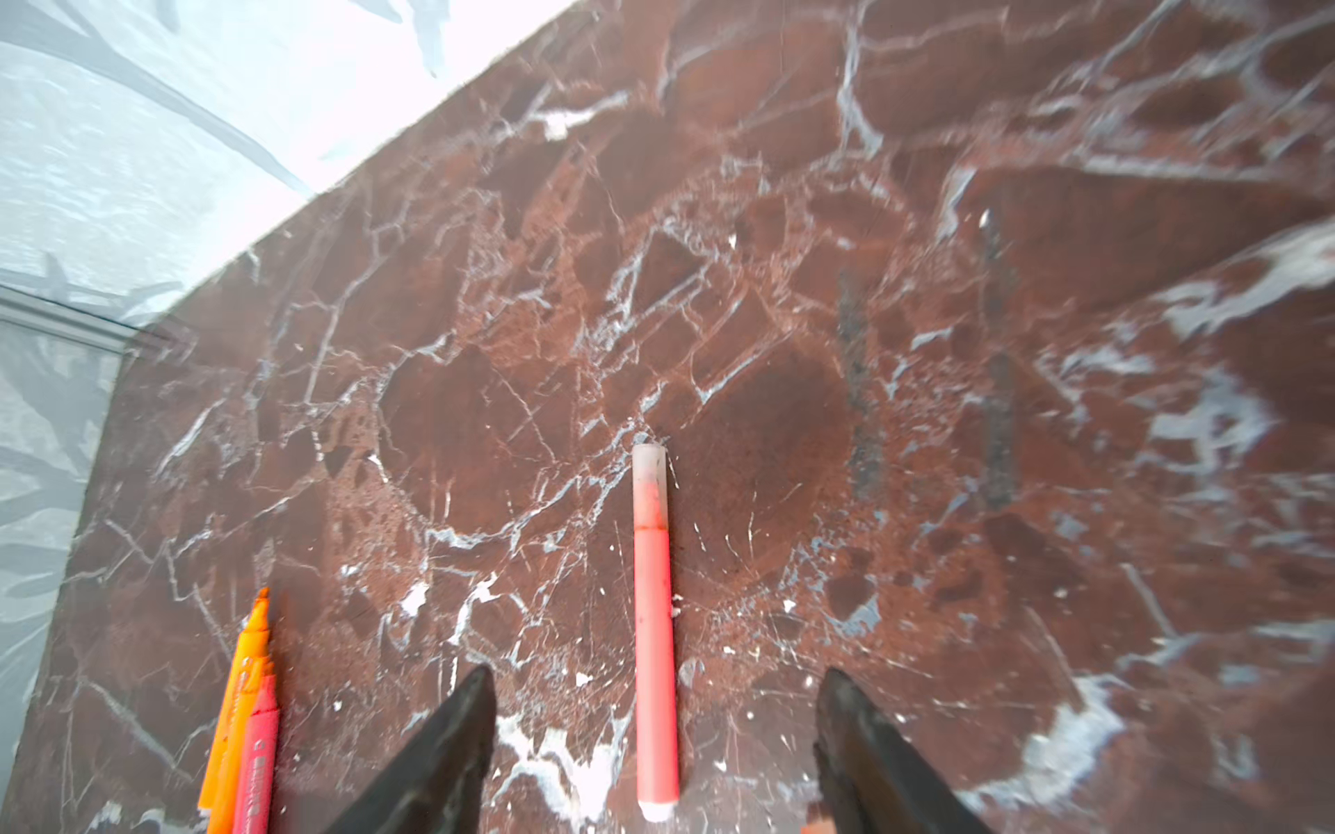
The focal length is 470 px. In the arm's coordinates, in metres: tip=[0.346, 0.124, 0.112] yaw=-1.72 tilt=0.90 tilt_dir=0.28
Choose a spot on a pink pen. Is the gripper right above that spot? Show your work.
Pink pen: pixel (261, 728)
Going straight down, the gripper lands at: (768, 640)
Offset right in the image ≈ -0.306 m
Offset up in the image ≈ -0.056 m
Image right, in the arm's axes = (cos(yaw), sin(yaw)) = (cos(-1.72), sin(-1.72)) = (-0.149, -0.989)
Image up, in the arm's axes = (-sin(yaw), cos(yaw)) = (0.989, -0.149)
Move = offset right × image right + offset up × image up = -0.306 × (-0.149, -0.989) + (-0.056) × (0.989, -0.149) = (-0.010, 0.311) m
New position = tip + move = (0.346, 0.124) + (-0.010, 0.311) = (0.336, 0.435) m
Distance to move = √((-0.010)² + 0.311²) = 0.311 m
Lined up (within 0.02 m)? 0.311 ≥ 0.02, so no
